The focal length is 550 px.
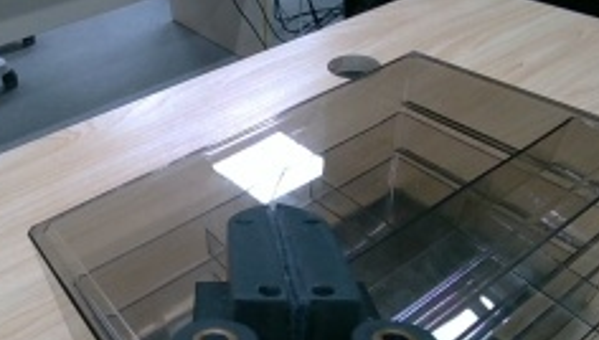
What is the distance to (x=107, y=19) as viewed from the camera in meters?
2.13

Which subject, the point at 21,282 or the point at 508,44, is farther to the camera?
the point at 508,44

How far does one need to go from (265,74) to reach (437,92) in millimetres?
238

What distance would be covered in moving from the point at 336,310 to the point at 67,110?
1.67 meters

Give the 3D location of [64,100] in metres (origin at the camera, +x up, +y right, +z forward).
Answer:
(0.217, -0.718, 1.626)

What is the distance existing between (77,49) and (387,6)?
5.119 feet

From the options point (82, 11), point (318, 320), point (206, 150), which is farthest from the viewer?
point (82, 11)

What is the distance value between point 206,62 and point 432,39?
1366mm

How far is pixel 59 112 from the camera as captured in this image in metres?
1.57

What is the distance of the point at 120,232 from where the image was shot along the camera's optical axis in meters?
0.22

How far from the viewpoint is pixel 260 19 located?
1.76 meters

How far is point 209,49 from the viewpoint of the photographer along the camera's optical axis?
1895mm

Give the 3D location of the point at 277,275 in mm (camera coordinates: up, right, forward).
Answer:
(-16, -4, 86)

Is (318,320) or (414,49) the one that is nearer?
(318,320)

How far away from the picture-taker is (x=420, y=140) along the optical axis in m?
0.34

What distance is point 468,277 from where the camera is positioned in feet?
0.62

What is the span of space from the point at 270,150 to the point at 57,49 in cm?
190.8

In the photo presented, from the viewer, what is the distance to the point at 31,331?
11.15 inches

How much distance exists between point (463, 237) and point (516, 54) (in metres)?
0.40

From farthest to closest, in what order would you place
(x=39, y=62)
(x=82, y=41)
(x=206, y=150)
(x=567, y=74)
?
1. (x=82, y=41)
2. (x=39, y=62)
3. (x=567, y=74)
4. (x=206, y=150)

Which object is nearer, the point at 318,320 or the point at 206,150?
the point at 318,320

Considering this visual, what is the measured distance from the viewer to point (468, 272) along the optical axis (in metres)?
0.19

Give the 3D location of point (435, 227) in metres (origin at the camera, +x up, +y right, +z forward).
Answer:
(-0.021, 0.048, 0.208)
